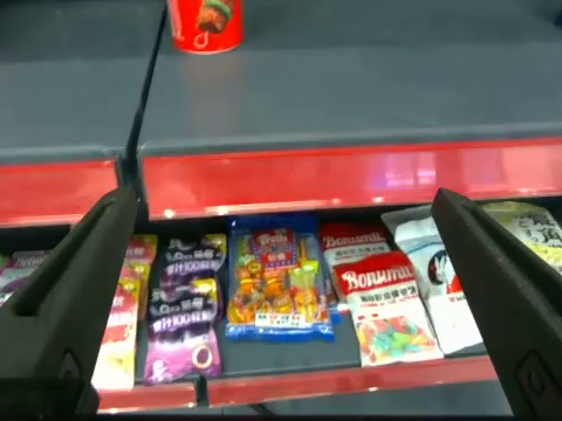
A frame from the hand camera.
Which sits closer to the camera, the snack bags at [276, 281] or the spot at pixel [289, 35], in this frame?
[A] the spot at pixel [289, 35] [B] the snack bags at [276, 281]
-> A
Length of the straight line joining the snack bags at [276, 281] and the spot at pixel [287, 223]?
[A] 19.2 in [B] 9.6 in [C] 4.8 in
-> C
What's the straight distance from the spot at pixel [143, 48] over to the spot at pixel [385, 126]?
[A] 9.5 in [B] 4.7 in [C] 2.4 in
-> A
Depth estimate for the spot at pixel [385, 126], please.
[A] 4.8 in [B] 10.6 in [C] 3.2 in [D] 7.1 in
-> B
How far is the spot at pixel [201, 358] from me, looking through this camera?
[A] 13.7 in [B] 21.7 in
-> B
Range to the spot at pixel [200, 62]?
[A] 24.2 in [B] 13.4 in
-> B
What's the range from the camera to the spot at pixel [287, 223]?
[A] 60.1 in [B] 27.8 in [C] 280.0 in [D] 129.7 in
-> B
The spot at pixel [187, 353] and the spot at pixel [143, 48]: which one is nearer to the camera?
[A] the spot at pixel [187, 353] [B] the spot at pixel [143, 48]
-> B
